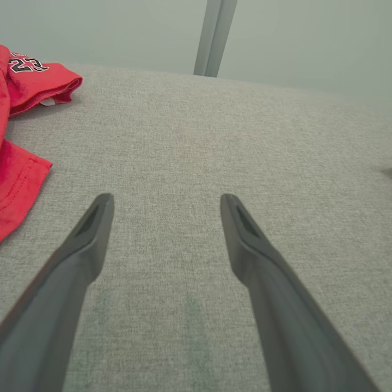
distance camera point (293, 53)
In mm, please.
731 millimeters.
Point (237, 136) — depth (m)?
0.267 meters.
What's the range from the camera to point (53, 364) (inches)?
2.3 inches.
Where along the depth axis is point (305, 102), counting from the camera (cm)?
38.2 centimeters.
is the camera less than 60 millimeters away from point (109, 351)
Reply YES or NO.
NO.
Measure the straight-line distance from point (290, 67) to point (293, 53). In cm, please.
3.8 centimeters.
